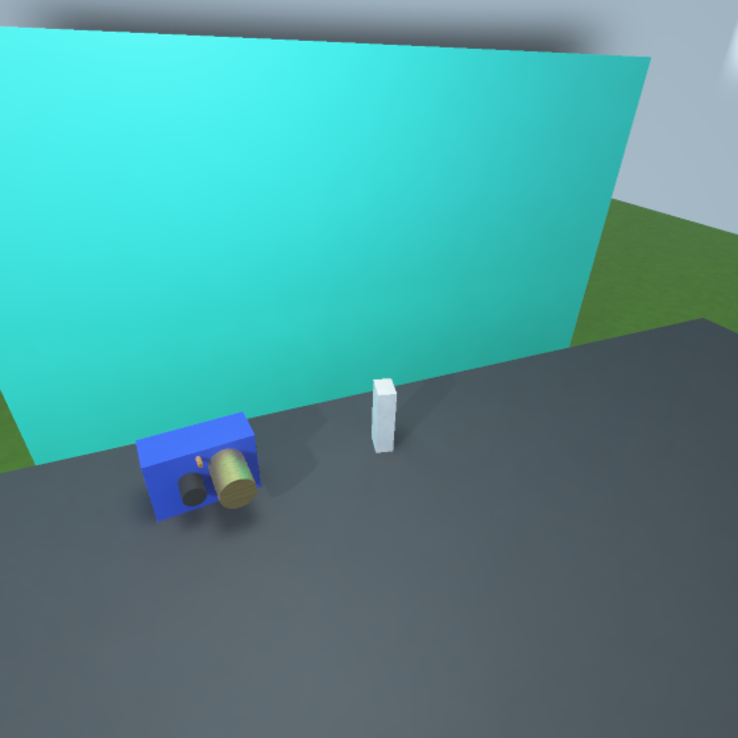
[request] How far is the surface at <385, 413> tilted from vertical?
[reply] 0 deg.
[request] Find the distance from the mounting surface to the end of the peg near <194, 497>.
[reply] 1.1 in.
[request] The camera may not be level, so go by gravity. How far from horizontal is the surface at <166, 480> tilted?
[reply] 90 deg.
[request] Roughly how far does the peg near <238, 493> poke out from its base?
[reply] 2.2 in.
